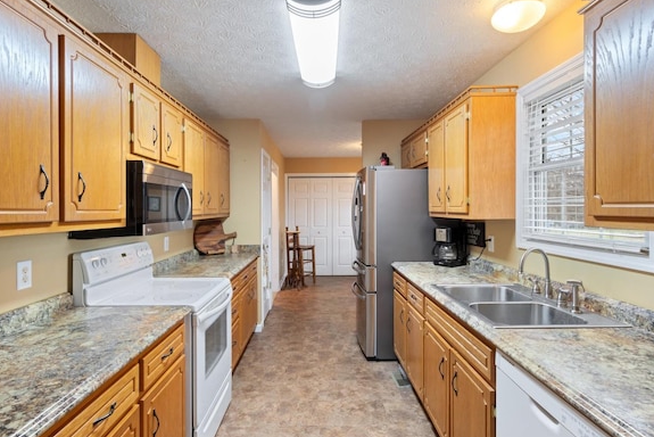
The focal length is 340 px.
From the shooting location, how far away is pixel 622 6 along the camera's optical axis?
41.2 inches

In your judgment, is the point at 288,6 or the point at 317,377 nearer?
the point at 288,6

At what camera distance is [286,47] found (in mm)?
2237

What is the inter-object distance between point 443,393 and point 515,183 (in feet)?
4.58

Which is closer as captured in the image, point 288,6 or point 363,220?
point 288,6

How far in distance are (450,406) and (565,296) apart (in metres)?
0.81

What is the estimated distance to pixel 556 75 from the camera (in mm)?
1826

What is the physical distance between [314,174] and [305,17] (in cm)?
518

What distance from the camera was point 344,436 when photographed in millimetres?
2103

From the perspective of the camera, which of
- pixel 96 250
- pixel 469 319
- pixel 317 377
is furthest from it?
pixel 317 377

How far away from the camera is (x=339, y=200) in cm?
699

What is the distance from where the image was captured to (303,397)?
2.54m

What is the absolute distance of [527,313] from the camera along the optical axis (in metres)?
1.81

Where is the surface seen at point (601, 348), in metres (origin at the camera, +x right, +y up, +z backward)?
(0.95, -0.45, -1.15)

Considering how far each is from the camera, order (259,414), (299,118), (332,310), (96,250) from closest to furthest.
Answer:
1. (96,250)
2. (259,414)
3. (299,118)
4. (332,310)

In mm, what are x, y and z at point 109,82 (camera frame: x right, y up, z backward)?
(-1039, 653, -1661)

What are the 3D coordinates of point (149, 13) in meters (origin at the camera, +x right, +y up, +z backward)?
(-0.96, 1.11, -1.86)

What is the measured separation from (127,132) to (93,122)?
1.11 ft

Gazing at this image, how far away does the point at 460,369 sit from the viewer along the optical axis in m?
1.65

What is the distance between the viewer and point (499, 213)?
2.26 metres

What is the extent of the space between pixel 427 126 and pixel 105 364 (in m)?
2.85

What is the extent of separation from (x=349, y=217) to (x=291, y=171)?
1522 millimetres

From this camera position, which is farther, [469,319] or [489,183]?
[489,183]
